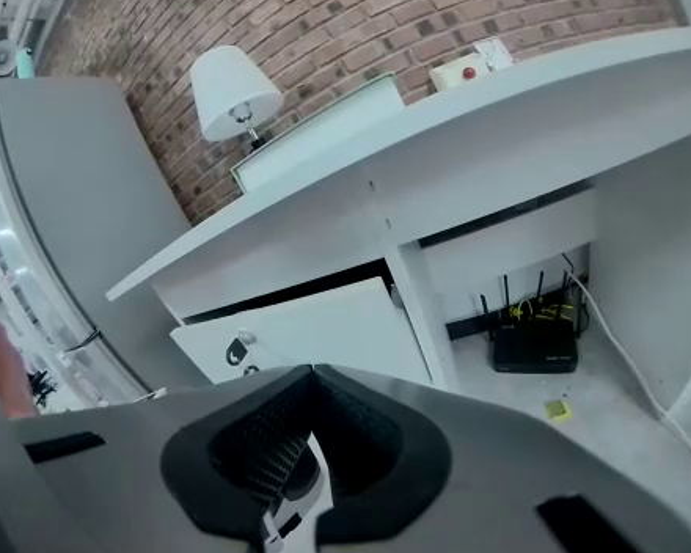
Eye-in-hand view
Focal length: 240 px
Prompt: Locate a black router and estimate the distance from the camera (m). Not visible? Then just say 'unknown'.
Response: (x=533, y=340), 0.626 m

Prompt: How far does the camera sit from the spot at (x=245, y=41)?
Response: 0.455 m, roughly.

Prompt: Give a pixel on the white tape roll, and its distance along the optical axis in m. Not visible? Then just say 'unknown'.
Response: unknown

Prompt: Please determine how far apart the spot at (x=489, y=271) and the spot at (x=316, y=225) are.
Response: Close to 0.589 m.

